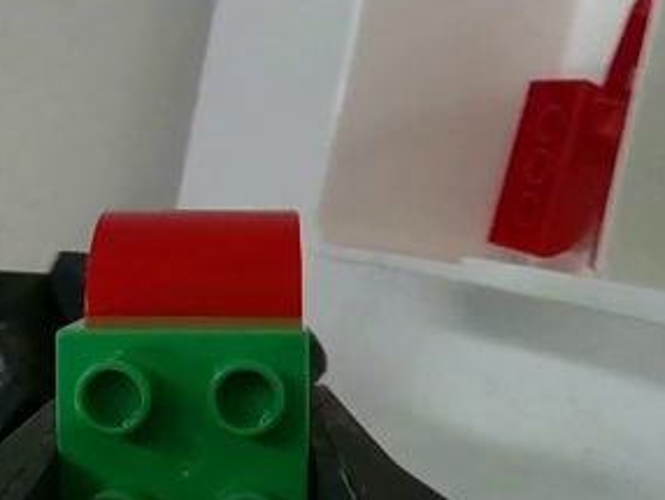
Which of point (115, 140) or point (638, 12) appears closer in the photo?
point (638, 12)

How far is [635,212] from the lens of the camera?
0.822ft

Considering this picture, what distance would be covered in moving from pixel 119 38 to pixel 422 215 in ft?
1.728

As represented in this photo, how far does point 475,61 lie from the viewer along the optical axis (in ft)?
1.181

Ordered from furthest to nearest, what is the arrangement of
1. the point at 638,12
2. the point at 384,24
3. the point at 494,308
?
the point at 494,308
the point at 384,24
the point at 638,12

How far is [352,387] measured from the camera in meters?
0.465

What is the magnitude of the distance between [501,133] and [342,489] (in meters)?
0.283

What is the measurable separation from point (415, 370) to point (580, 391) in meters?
0.100

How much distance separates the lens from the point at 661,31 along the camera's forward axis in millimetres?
249

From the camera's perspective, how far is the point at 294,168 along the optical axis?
575mm

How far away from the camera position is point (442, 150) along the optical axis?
35.7 centimetres

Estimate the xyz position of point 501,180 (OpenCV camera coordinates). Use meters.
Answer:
(0.064, -0.027, 0.367)

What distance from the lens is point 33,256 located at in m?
0.766

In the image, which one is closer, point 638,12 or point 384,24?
point 638,12

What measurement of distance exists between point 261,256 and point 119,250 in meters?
0.021

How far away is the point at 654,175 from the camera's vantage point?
0.252 meters

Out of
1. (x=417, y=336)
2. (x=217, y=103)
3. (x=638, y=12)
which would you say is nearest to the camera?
(x=638, y=12)

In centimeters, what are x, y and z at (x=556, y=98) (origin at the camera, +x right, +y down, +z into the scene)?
(7.9, -5.4, 34.1)

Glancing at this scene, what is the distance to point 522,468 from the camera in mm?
353

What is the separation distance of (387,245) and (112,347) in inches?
9.20

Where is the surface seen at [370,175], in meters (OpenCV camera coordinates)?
(0.013, -0.027, 0.347)

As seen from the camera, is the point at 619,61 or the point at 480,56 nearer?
the point at 619,61
